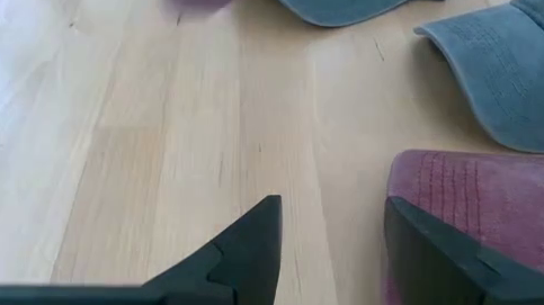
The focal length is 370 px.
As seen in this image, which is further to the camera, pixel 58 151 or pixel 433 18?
pixel 433 18

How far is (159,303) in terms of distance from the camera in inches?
1.42

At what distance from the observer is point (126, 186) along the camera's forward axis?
0.732 ft

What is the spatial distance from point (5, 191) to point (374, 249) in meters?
0.21

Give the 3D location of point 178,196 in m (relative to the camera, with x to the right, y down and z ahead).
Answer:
(-0.054, 0.026, 0.218)

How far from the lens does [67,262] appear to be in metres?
0.20

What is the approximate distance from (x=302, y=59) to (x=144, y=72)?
0.12m

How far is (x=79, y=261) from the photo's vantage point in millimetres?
196

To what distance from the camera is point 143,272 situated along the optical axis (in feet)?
0.63

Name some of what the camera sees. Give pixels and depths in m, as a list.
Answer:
- table [348,123]: 0.249 m

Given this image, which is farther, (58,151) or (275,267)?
(58,151)

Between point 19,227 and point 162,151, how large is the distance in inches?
3.34

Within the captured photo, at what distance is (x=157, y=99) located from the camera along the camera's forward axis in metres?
0.27

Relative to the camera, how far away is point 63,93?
0.890 feet

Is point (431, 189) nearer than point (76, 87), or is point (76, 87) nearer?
point (431, 189)

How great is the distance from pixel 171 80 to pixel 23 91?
0.10m

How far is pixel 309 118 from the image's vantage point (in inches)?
9.96

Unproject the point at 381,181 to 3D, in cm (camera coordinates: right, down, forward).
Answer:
(6.7, 1.8, 22.0)
